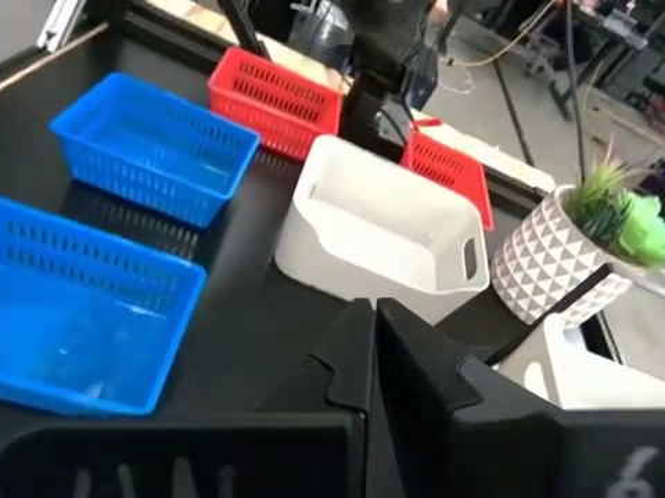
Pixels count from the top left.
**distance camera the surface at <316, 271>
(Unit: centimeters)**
40.2 centimeters

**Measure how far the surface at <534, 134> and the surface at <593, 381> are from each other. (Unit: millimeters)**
3494 millimeters

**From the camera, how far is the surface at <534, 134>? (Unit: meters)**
3.458 meters

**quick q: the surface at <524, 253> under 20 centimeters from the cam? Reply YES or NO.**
NO

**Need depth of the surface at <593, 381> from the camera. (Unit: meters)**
0.385 meters

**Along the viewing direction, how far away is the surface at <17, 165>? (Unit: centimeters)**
38.4 centimeters

